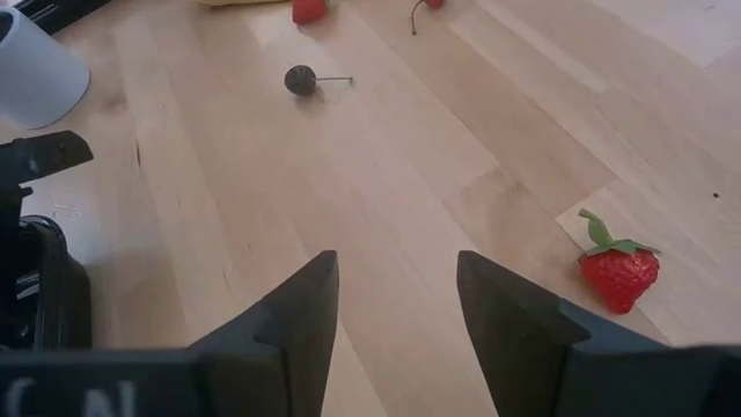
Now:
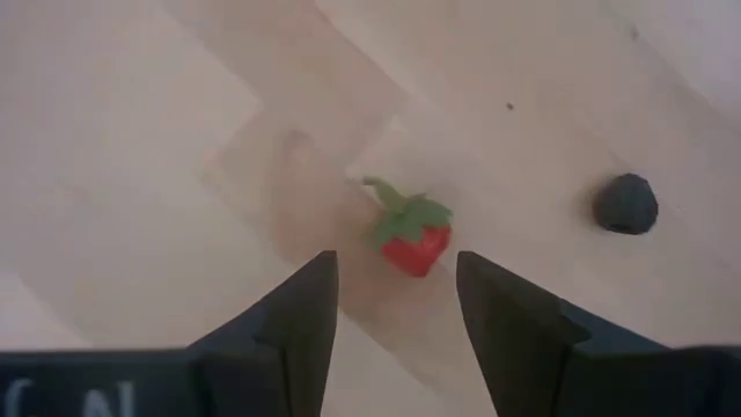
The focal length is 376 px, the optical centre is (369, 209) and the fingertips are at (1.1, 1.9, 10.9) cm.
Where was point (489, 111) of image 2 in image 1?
[695, 197]
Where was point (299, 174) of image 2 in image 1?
[518, 215]
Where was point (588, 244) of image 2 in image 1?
out of view
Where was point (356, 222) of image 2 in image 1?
[562, 260]
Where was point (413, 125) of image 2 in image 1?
[622, 197]
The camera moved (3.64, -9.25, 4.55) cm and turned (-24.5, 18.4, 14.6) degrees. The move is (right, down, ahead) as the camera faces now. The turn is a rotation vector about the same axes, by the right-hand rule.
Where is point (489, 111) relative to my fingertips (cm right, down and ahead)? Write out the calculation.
Same point in image 1: (695, 197)
Lens distortion: small
Corrected for the turn = (695, 197) rotated by (24.5, -18.4, -14.6) degrees = (523, -23)
Parallax in y = -23 − 111 = -134 px
Pixels from centre = -23 − 209 = -232 px
Depth = (focal length × move down − pixels from centre × move ahead) ÷ parallax = (376 × (-9.25) − (-232) × 4.55) ÷ (-134) = (-3478 − (-1055.6)) ÷ (-134) = -2422.4 ÷ (-134) = 18.1 cm
Right of the camera = (x − centre x) × depth ÷ focal length = (489 − 369) × 18.1 ÷ 376 = 5.8 cm
Down from the camera = (y − centre y) × depth ÷ focal length = (111 − 209) × 18.1 ÷ 376 = -4.7 cm
From the fingertips = (right, down, depth) − fingertips = (5.8, -4.7, 18.1) − (1.1, 1.9, 10.9) = (4.7, -6.6, 7.2) cm
Between the fingers? no
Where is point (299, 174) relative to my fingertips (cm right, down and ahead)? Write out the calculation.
Same point in image 1: (518, 215)
Lens distortion: small
Corrected for the turn = (518, 215) rotated by (24.5, -18.4, -14.6) degrees = (373, 26)
Parallax in y = 26 − 174 = -148 px
Pixels from centre = 26 − 209 = -183 px
Depth = (focal length × move down − pixels from centre × move ahead) ÷ parallax = (376 × (-9.25) − (-183) × 4.55) ÷ (-148) = (-3478 − (-832.65)) ÷ (-148) = -2645.35 ÷ (-148) = 17.9 cm
Right of the camera = (x − centre x) × depth ÷ focal length = (299 − 369) × 17.9 ÷ 376 = -3.3 cm
Down from the camera = (y − centre y) × depth ÷ focal length = (174 − 209) × 17.9 ÷ 376 = -1.7 cm
From the fingertips = (right, down, depth) − fingertips = (-3.3, -1.7, 17.9) − (1.1, 1.9, 10.9) = (-4.4, -3.6, 7.0) cm
Between the fingers? no
